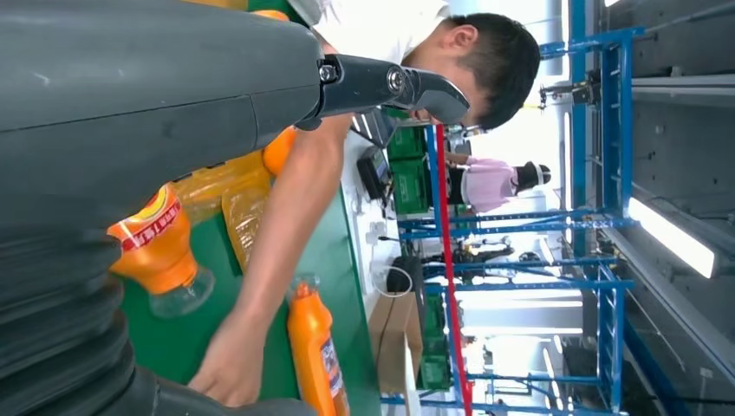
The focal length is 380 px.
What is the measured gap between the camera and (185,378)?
38.0 centimetres
